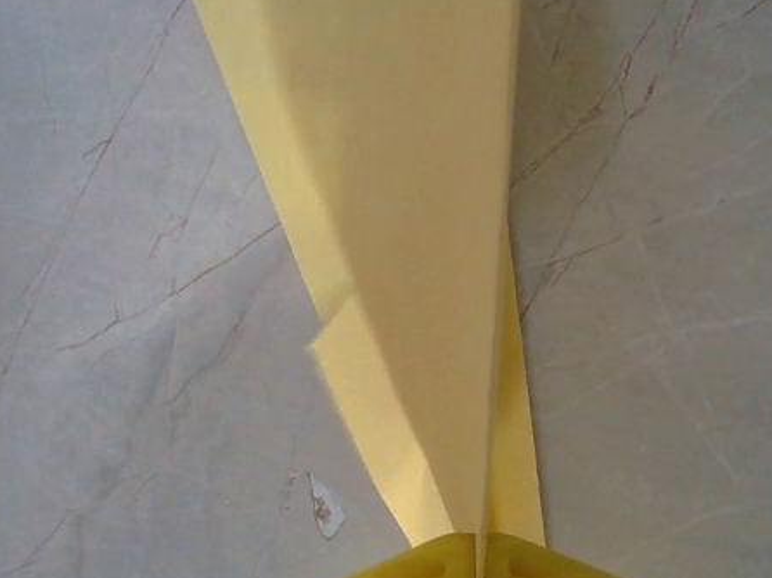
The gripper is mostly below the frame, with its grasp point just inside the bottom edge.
1. Tell me how far the end effector's fingertips are from the yellow paper at column 360, row 14. [m] Round it.
0.10
